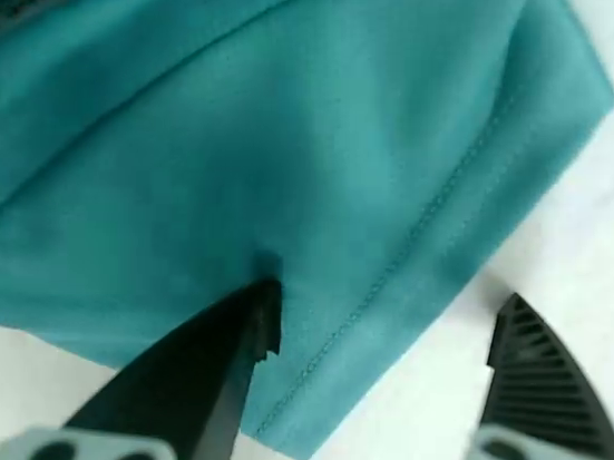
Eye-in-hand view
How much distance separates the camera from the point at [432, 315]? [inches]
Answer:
5.5 inches.
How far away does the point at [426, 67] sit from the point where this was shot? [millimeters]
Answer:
112 millimeters.
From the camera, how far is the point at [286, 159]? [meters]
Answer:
0.125 meters.
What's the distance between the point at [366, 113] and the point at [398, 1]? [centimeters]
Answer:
2.4 centimeters.
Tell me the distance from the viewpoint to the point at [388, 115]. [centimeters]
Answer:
11.8 centimeters.
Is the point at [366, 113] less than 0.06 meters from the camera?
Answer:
No.
